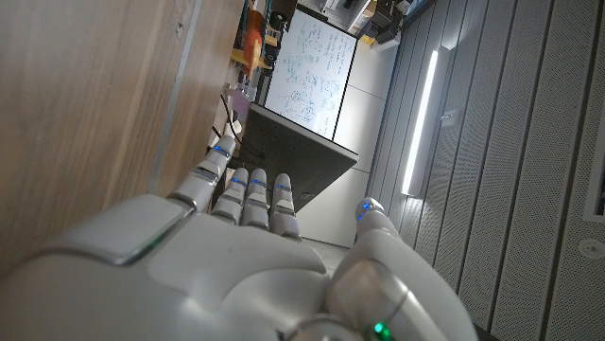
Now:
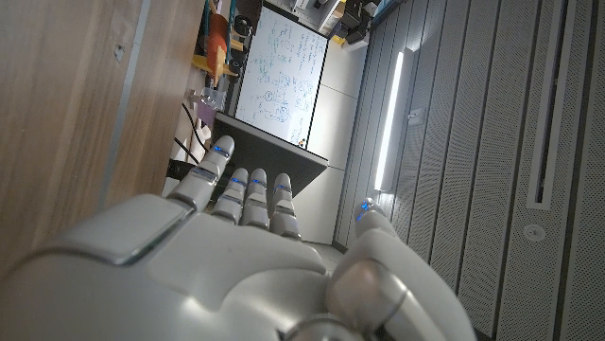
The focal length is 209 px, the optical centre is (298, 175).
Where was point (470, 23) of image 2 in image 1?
[517, 16]
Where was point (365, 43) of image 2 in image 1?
[396, 42]
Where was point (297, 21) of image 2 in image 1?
[326, 21]
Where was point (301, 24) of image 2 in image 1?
[329, 24]
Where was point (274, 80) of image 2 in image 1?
[301, 79]
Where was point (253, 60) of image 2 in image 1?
[282, 60]
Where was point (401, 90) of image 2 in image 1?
[434, 90]
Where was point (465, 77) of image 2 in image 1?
[510, 75]
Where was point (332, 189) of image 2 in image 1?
[355, 193]
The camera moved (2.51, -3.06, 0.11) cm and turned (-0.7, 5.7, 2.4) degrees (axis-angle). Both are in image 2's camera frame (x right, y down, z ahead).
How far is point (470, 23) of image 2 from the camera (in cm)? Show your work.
Same point in image 1: (517, 16)
Lens distortion: small, but non-square pixels can throw off triangulation
Depth by eye ≈ 143.5 cm
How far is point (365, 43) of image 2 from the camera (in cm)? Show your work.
Same point in image 1: (396, 42)
Lens distortion: small, but non-square pixels can throw off triangulation
Depth by eye ≈ 242.6 cm
